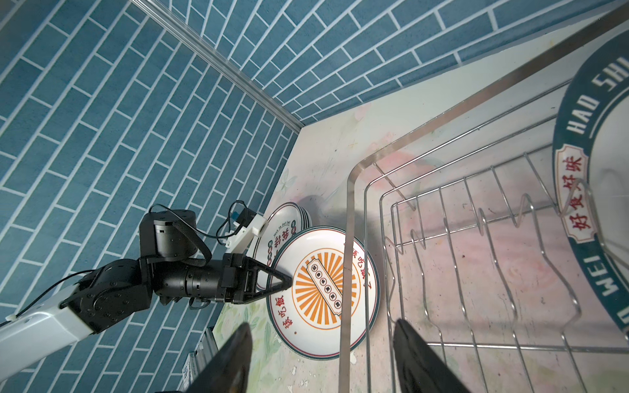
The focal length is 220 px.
Is the gripper located right or left of the dish rack at x=486, y=283 in the camera view?
=> left
How do I get the dish rack at x=486, y=283 to the location of the plate at x=304, y=308? Answer in camera directions: left/right, up/down, forward/back. Use m. Roughly is fine. Use signs: + is right and up and forward.
=> [-0.20, -0.07, 0.10]
